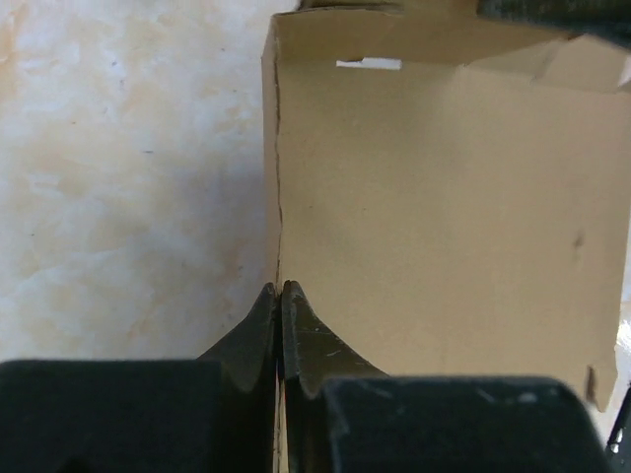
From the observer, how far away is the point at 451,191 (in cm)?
26.8

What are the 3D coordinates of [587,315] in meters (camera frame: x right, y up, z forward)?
(0.183, -0.054, 0.301)

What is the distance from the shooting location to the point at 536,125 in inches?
11.46

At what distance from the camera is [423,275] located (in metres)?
0.25

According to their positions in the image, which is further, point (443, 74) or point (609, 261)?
point (609, 261)

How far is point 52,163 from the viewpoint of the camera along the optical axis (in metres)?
0.22

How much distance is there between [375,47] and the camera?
0.21 metres

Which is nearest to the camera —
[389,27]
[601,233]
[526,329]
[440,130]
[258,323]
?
[258,323]

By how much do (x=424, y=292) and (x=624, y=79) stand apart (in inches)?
8.74

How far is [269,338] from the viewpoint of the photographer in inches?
3.85

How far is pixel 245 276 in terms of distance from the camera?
24.3 centimetres

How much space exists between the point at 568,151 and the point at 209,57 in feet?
0.81

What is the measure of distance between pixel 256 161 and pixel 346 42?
91mm

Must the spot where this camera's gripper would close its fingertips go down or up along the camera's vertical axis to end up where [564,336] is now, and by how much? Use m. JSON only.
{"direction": "down", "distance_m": 0.047}

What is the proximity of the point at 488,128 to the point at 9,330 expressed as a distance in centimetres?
29.6

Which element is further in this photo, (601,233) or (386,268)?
(601,233)

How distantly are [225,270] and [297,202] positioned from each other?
0.229ft

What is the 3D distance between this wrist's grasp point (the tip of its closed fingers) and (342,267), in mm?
70

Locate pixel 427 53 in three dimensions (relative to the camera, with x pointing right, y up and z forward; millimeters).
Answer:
(57, 95, 225)

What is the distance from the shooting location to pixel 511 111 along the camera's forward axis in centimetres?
28.2

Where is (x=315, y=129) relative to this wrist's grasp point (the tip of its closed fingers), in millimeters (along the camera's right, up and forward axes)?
(11, 70, 55)

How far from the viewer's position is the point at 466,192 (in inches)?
10.78

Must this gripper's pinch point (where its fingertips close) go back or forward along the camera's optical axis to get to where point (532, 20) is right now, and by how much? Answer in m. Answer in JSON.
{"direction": "back", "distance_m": 0.040}

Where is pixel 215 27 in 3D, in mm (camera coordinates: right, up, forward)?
(-64, 133, 264)

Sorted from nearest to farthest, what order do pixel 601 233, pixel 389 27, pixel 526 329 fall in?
pixel 389 27, pixel 526 329, pixel 601 233

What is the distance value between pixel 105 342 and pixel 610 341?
1.108 feet

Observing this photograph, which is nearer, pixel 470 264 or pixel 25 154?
pixel 25 154
